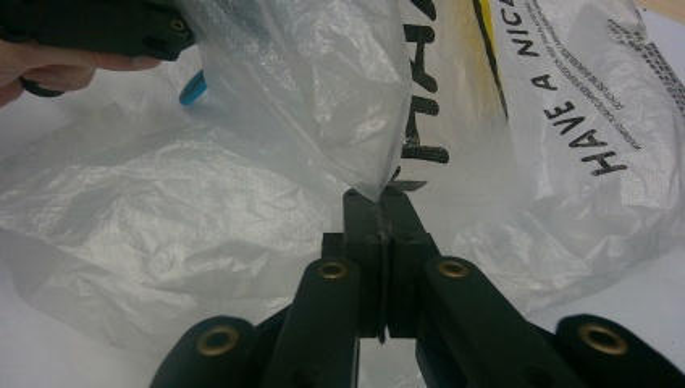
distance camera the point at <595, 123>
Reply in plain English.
The camera's distance to the point at <595, 123> comes out to 23.4 centimeters.

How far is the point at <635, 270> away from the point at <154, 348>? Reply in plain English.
The vector from the point at <635, 270> to the point at <154, 348> has a length of 28.8 centimeters.

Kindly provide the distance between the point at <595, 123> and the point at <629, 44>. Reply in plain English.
The distance of the point at <595, 123> from the point at <629, 44> is about 7.4 centimeters.

